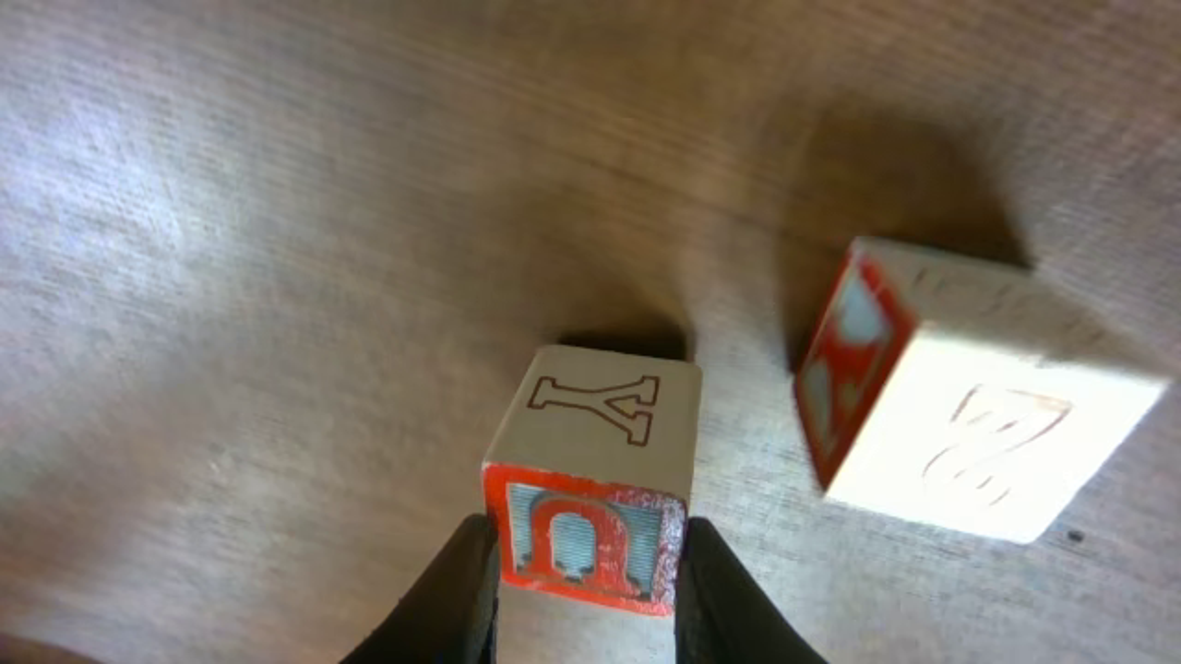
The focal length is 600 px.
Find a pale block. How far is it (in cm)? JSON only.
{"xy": [973, 393], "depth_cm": 7.2}
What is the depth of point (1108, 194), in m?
0.087
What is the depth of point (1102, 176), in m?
0.086
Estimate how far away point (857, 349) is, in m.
0.084
